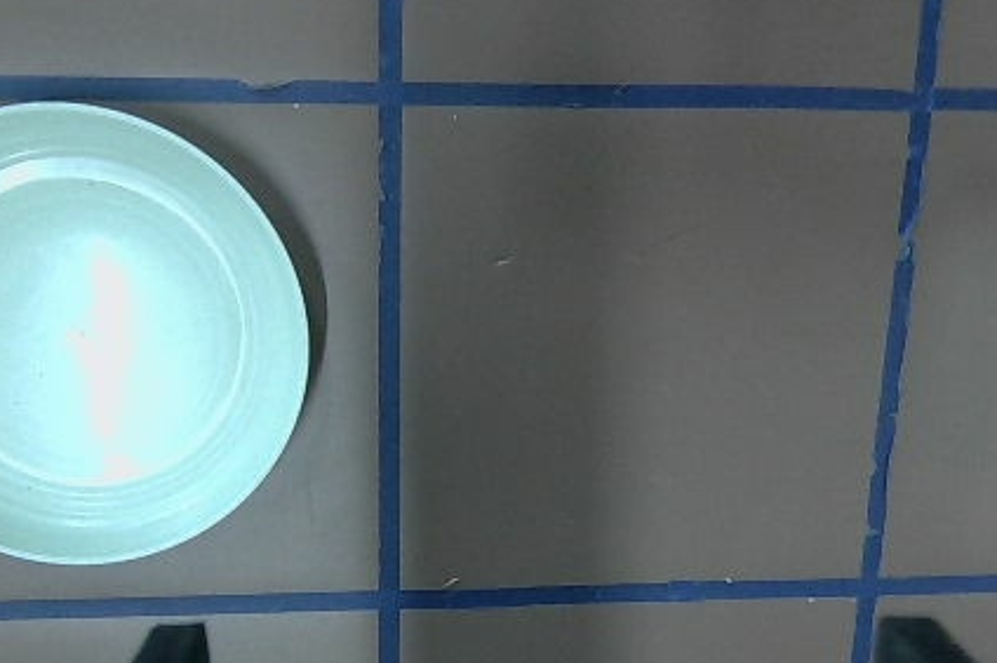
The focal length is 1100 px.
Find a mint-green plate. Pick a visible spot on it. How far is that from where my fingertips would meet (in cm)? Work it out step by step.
Where the fingertips would meet: at (540, 643), depth ≈ 15.9 cm
Mint-green plate: at (69, 327), depth ≈ 47.7 cm
Forward = object depth - fingertip depth = 47.7 - 15.9 = 31.8 cm
Right of the fingertips ≈ -18.1 cm
Down from the fingertips ≈ -6.0 cm
Distance = sqrt(forward^2 + right^2 + down^2) = sqrt(31.8^2 + (-18.1)^2 + (-6.0)^2) = 37.1 cm
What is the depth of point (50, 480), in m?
0.489
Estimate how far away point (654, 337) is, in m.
0.509
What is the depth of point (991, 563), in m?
0.552
